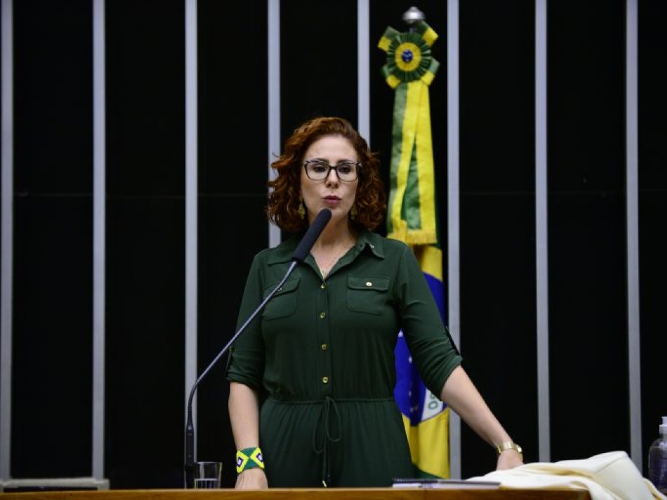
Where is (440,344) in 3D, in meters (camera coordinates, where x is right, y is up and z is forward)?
(0.25, -0.22, 4.93)

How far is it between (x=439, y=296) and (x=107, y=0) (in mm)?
2064

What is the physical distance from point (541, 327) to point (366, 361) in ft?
14.7

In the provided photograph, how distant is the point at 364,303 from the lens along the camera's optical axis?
5.02 m

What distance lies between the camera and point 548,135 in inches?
378

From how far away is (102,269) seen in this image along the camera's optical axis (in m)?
9.38

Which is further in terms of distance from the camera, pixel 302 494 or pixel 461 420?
pixel 461 420

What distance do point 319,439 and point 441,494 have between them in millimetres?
1436

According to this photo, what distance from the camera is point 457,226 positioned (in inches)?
371

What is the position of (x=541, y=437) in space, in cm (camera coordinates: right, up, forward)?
(91, -81, 928)

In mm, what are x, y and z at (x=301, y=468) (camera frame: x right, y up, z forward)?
(-74, -509, 4965)

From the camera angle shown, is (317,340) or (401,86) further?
(401,86)

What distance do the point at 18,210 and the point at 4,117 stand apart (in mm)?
431

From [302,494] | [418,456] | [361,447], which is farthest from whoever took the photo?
[418,456]

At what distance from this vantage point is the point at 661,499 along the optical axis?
12.1 feet

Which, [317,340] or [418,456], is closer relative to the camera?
[317,340]

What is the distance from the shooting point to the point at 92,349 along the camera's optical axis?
373 inches

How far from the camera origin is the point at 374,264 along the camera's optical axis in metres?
5.13

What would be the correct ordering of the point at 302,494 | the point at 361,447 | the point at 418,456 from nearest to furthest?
1. the point at 302,494
2. the point at 361,447
3. the point at 418,456

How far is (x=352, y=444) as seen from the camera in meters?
4.96

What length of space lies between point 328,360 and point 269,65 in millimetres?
4605

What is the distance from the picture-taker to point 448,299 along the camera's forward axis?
31.0 ft

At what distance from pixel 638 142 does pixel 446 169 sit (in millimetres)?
863
